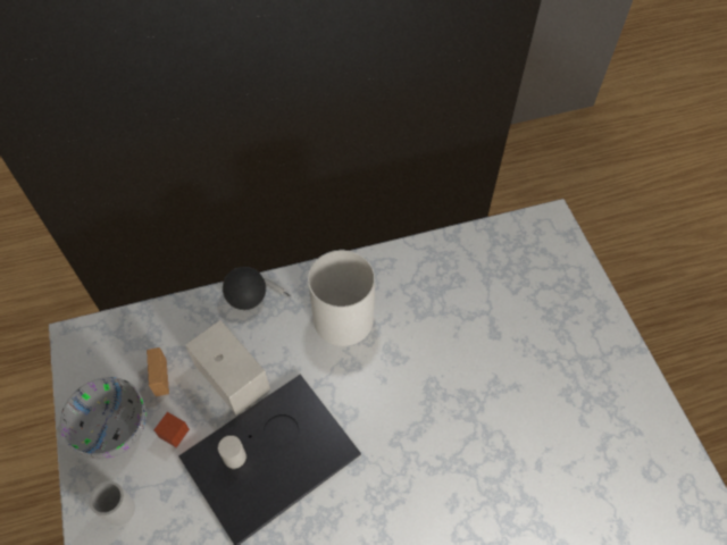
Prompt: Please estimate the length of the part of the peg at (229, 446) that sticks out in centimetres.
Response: Roughly 4 centimetres

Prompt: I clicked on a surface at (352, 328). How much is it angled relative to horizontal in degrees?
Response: Roughly 89°

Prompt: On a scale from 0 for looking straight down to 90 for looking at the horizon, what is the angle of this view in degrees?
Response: Roughly 32°

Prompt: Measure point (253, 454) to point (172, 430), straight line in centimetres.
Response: Roughly 11 centimetres

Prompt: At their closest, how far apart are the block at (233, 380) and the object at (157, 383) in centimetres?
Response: Roughly 4 centimetres

